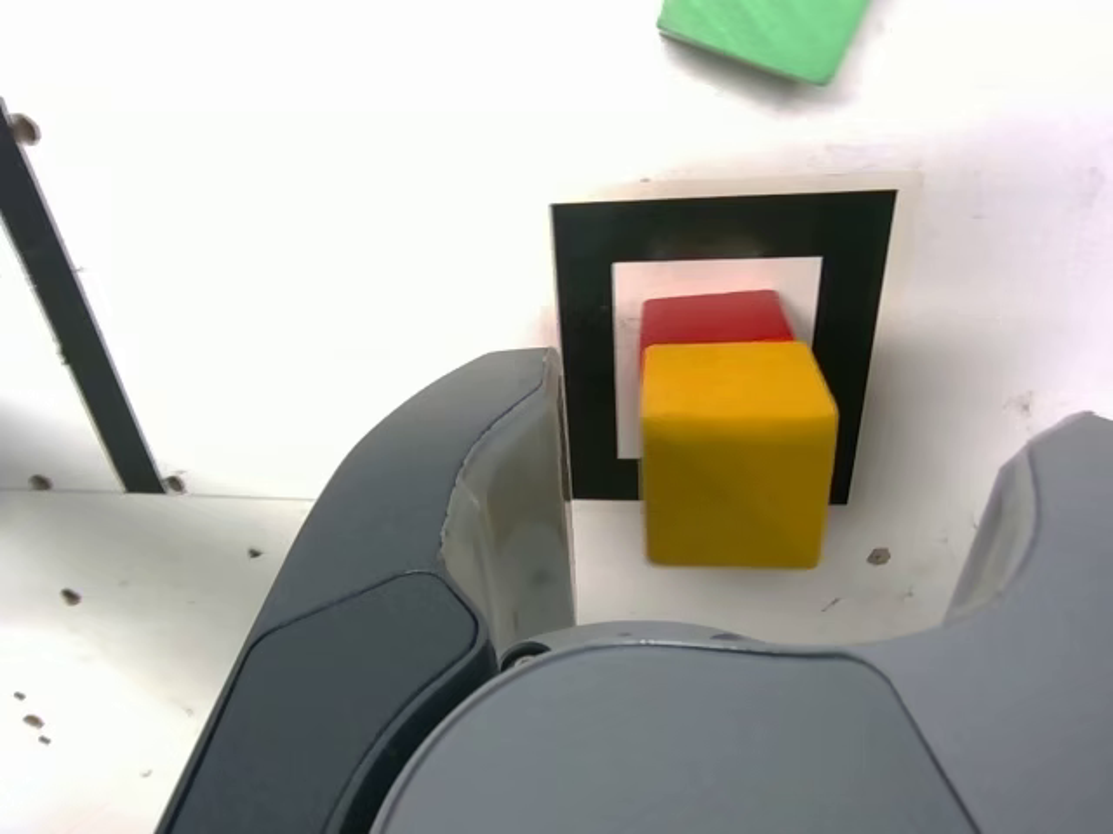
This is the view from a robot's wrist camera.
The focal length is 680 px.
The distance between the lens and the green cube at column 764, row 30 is 5.5 inches.
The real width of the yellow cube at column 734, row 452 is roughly 1.6 inches.
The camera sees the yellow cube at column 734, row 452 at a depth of 5.7 inches.
